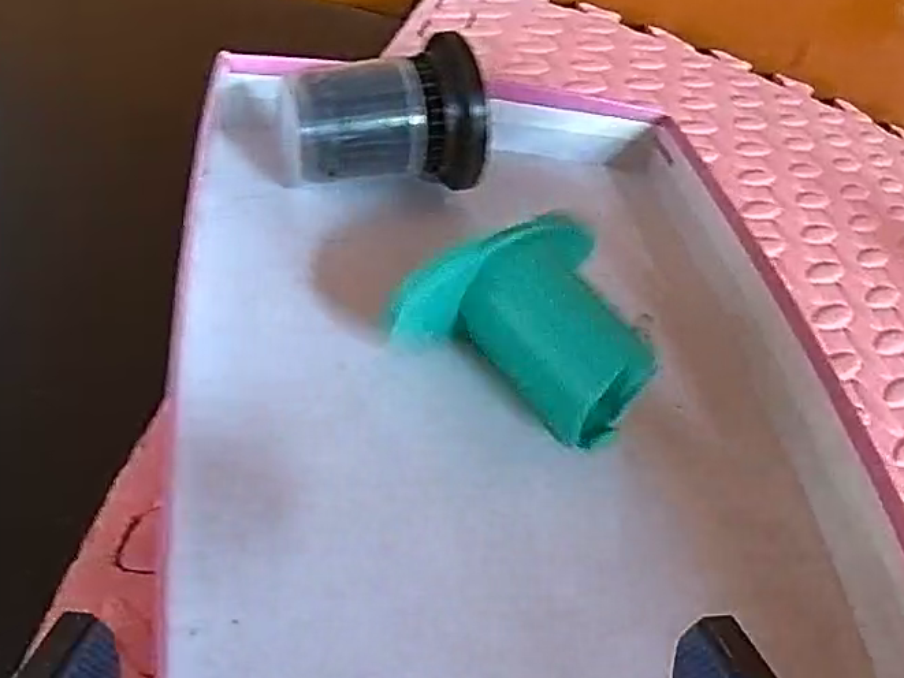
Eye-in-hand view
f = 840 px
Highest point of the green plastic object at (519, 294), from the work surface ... 5.9 centimetres
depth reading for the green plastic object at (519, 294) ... 22.4 centimetres
